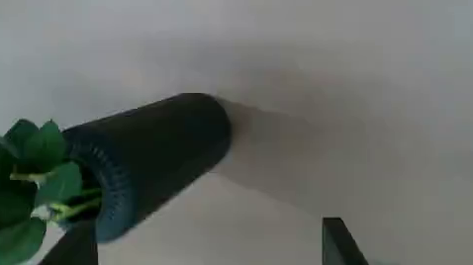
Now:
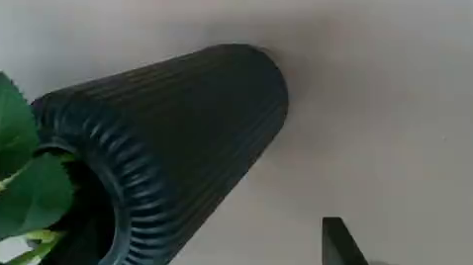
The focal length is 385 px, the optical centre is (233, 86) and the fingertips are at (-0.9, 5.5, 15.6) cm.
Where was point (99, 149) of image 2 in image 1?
[97, 160]
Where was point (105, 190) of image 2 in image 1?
[98, 183]
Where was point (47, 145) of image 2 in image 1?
[68, 157]
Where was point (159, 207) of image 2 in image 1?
[128, 195]
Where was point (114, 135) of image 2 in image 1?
[105, 152]
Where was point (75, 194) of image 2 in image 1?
[83, 185]
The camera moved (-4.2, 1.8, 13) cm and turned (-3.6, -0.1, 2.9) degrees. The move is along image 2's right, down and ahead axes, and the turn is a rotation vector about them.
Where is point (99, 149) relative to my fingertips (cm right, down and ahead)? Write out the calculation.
Same point in image 1: (97, 160)
Lens distortion: small
With the camera's turn undone = (97, 160) rotated by (3.6, 0.1, -2.9) degrees = (102, 142)
Parallax in y = 142 - 149 = -7 px, too small to triangulate
Depth by eye ≈ 14.4 cm
Right of the camera = (x - centre x) · depth / focal length = (99 - 233) · 14.4 / 385 = -5.0 cm
Down from the camera = (y - centre y) · depth / focal length = (149 - 86) · 14.4 / 385 = 2.4 cm
Offset = (right, down, depth) - fingertips = (-5.0, 2.4, 14.4) - (-0.9, 5.5, 15.6) = (-4.1, -3.1, -1.2) cm
Would closing now pinch that exact spot? no
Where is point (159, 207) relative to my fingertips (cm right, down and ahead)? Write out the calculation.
Same point in image 1: (128, 195)
Lens distortion: small
With the camera's turn undone = (128, 195) rotated by (3.6, 0.1, -2.9) degrees = (135, 174)
Parallax in y = 174 - 207 = -33 px
Pixels from centre = 174 - 86 = 88 px
Depth = (focal length · move down - pixels from centre · move ahead) / parallax = (385 · 1.8 - 88 · 13) / (-33) = (693 - 1144) / (-33) = -451 / (-33) = 13.7 cm
Right of the camera = (x - centre x) · depth / focal length = (159 - 233) · 13.7 / 385 = -2.6 cm
Down from the camera = (y - centre y) · depth / focal length = (207 - 86) · 13.7 / 385 = 4.3 cm
Offset = (right, down, depth) - fingertips = (-2.6, 4.3, 13.7) - (-0.9, 5.5, 15.6) = (-1.7, -1.2, -1.9) cm
Would closing now pinch that exact spot? maybe
